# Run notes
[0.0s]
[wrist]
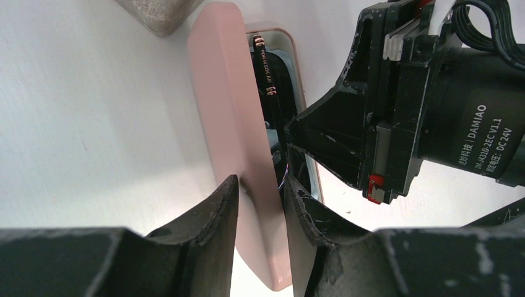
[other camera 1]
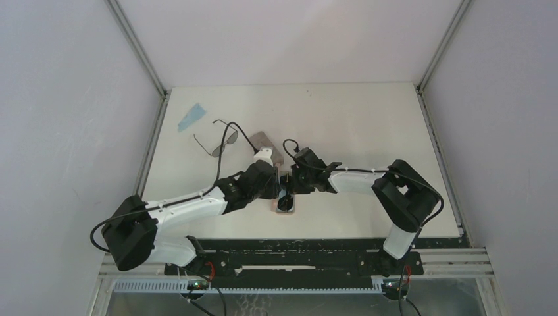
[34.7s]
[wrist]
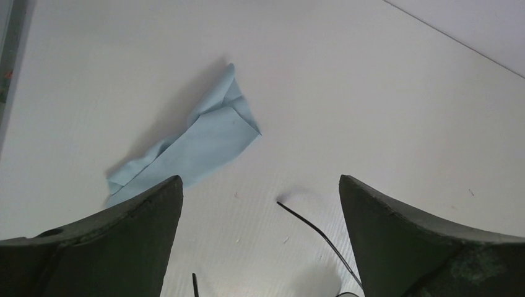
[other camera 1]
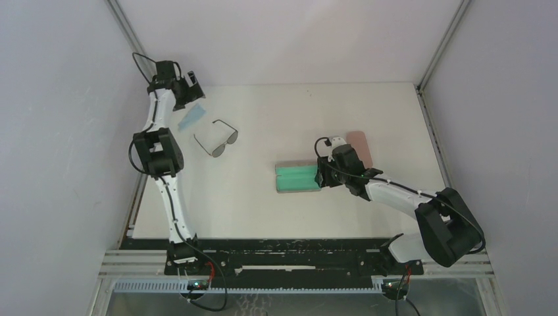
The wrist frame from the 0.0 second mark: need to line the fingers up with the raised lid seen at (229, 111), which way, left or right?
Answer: Left
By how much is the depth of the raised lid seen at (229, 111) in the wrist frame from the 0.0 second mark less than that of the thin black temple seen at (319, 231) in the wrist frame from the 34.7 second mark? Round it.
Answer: 14 cm
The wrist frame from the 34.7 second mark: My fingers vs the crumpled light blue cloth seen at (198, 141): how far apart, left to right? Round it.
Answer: 5 cm left
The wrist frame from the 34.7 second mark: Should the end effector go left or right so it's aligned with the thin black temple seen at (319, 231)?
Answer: Right
